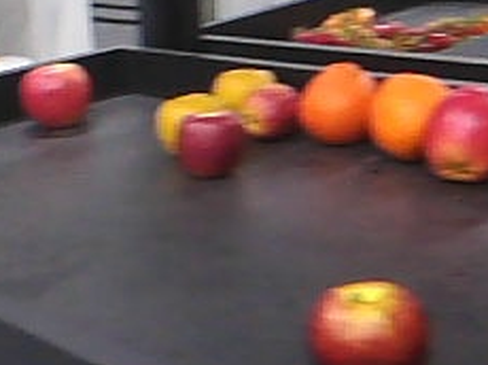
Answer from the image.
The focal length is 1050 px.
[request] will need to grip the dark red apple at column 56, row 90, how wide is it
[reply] Maybe 9.6 cm.
